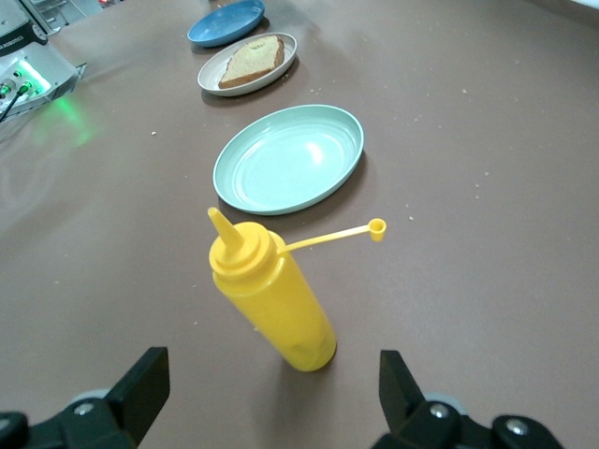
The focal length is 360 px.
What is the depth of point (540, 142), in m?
0.384
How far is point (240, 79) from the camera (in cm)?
64.8
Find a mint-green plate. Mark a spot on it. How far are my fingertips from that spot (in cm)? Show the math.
Where the fingertips would meet: pixel (277, 357), depth ≈ 16.4 cm
Mint-green plate: pixel (296, 154), depth ≈ 48.0 cm
Ahead = object depth - fingertip depth = 48.0 - 16.4 = 31.6 cm
Right of the fingertips ≈ 0.3 cm
Down from the fingertips ≈ -15.4 cm
Total distance = sqrt(ahead^2 + right^2 + down^2) = sqrt(31.6^2 + 0.3^2 + (-15.4)^2) = 35.2 cm
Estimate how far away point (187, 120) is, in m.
0.645
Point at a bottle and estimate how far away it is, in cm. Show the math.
Pixel: (256, 275)
Opposite edges: (240, 312), (294, 261)
Apparent span = sqrt((294 - 240)^2 + (312 - 261)^2) = 74 px
Real span ≈ 4.5 cm
Distance from the camera = focal length * real span / apparent span = 360 * 4.5 / 74 = 21.9 cm
